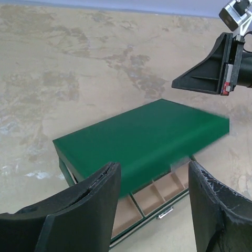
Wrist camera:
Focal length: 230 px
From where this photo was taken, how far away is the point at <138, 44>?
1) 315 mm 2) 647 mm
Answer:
2
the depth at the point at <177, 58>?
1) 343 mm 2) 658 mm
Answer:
2
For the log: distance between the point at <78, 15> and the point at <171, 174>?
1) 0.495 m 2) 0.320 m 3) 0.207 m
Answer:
1
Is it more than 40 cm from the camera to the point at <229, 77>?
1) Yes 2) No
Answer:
2
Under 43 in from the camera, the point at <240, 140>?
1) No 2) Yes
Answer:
2
